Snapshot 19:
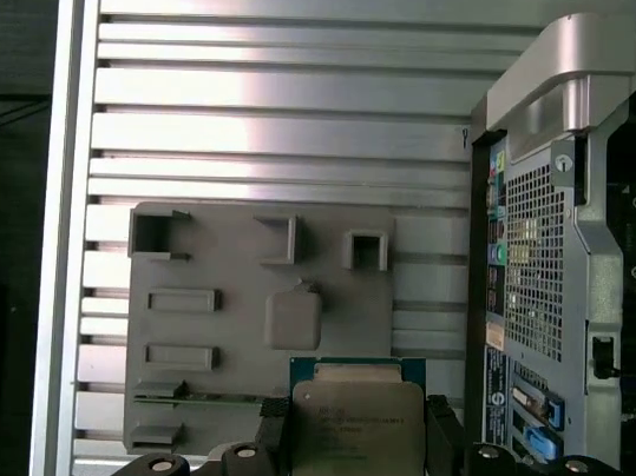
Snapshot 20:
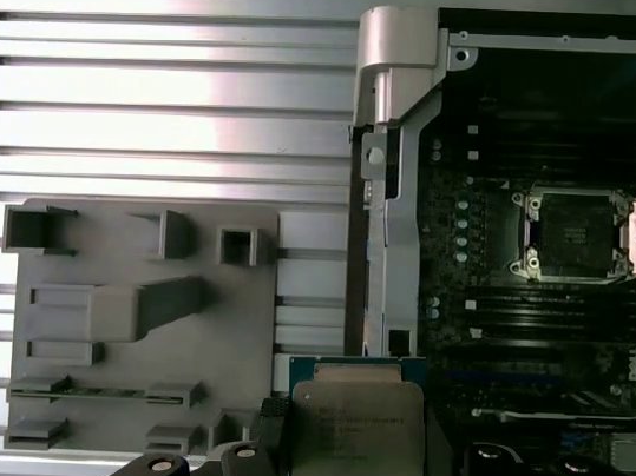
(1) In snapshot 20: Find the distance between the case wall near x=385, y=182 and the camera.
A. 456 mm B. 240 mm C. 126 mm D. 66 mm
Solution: B
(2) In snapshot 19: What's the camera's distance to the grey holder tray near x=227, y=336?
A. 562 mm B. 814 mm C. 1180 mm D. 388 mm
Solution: D
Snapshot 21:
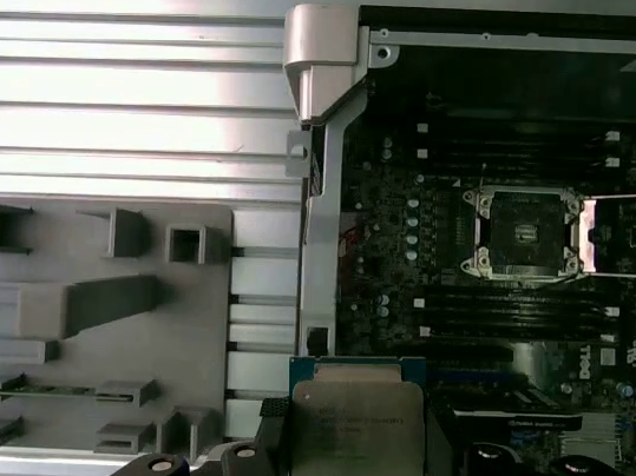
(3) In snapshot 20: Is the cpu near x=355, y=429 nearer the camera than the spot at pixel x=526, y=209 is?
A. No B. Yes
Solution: B
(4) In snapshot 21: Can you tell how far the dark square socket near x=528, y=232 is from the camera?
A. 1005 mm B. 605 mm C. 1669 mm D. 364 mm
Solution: D
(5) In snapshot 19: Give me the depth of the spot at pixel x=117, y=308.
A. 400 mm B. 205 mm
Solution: A
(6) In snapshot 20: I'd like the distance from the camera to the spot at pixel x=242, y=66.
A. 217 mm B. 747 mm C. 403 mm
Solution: C
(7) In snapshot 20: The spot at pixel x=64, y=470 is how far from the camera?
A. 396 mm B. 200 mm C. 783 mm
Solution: A
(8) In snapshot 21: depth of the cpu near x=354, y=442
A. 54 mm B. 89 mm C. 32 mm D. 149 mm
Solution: D
